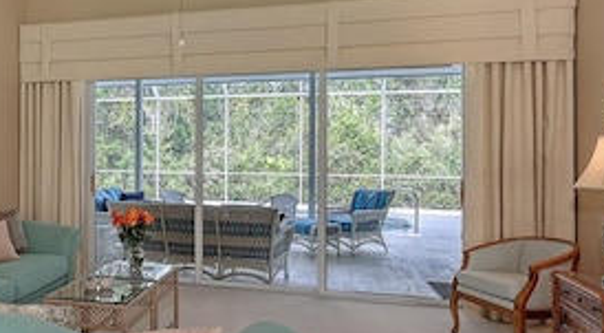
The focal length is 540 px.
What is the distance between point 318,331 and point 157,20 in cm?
318

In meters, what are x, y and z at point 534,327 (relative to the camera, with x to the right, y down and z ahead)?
(1.68, 1.24, 4.83)

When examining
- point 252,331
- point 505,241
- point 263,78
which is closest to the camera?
point 252,331

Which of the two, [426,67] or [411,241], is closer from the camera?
[426,67]

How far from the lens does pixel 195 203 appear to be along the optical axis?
5289 millimetres

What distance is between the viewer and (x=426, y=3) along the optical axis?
496cm

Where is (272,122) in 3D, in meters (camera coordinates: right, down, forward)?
(-0.37, -0.47, 5.75)

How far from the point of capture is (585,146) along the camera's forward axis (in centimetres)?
485

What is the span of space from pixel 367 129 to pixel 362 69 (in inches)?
27.3

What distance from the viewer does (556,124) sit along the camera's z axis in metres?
4.96

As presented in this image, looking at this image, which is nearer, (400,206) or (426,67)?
(426,67)

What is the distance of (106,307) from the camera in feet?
9.75

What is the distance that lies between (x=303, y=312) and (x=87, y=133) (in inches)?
109

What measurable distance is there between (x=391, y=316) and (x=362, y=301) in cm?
46

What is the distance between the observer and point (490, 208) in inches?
198

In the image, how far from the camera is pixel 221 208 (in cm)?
513

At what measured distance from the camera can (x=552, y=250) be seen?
4.67m

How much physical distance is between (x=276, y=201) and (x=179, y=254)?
116cm

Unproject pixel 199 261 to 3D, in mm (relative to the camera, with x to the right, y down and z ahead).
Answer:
(-1069, 956, 5374)

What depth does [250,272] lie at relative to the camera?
5.44m

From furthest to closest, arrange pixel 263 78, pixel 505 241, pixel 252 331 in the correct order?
pixel 263 78 → pixel 505 241 → pixel 252 331

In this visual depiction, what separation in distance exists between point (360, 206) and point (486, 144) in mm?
1384
